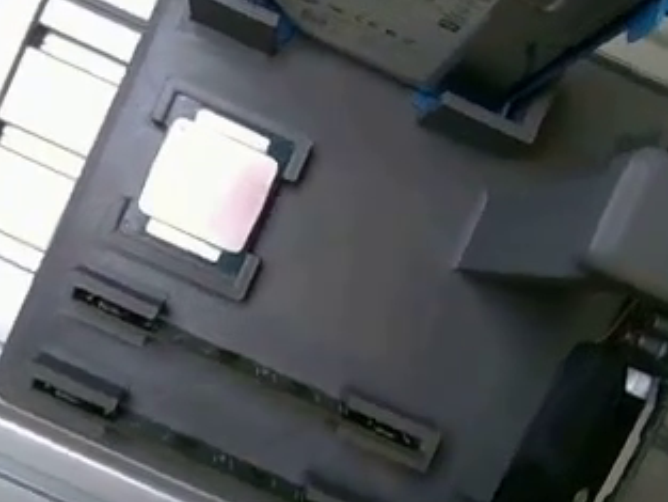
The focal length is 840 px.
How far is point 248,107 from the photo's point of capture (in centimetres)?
31.6

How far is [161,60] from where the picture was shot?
0.313 m

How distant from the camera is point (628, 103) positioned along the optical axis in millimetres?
338

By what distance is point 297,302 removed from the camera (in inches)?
12.52

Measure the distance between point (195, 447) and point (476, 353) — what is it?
0.113 metres

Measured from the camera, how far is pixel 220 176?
0.301 metres

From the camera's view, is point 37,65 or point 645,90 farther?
point 645,90

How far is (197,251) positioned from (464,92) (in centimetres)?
10.9

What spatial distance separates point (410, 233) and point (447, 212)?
0.052 feet

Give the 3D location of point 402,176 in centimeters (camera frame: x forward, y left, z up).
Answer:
(32.3, -2.5, 2.8)

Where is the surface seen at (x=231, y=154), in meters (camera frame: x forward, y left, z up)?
(0.302, 0.037, 0.034)

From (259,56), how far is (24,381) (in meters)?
0.152

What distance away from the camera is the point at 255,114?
30.6cm

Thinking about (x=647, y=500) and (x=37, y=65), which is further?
(x=647, y=500)

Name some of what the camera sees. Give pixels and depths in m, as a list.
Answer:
- ram (255,379): 0.315 m

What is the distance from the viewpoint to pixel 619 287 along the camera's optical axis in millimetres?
202

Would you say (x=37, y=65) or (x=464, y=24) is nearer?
(x=464, y=24)

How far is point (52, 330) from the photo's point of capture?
308mm
